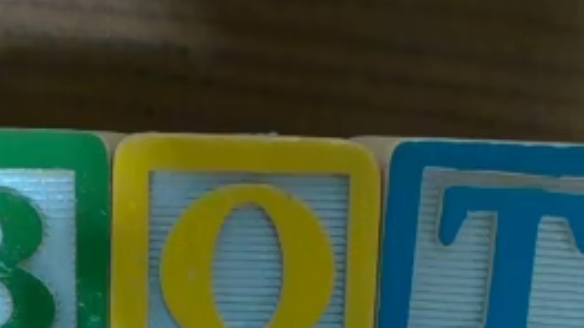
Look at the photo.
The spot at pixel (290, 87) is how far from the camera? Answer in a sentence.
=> The depth of the spot at pixel (290, 87) is 109 mm.
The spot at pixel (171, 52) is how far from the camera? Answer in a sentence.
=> The depth of the spot at pixel (171, 52) is 107 mm.
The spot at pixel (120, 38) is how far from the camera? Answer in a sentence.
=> The depth of the spot at pixel (120, 38) is 106 mm.
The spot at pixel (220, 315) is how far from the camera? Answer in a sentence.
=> The depth of the spot at pixel (220, 315) is 79 mm.
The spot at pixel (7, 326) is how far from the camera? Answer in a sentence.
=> The depth of the spot at pixel (7, 326) is 77 mm.
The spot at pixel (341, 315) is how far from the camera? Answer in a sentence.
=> The depth of the spot at pixel (341, 315) is 80 mm.
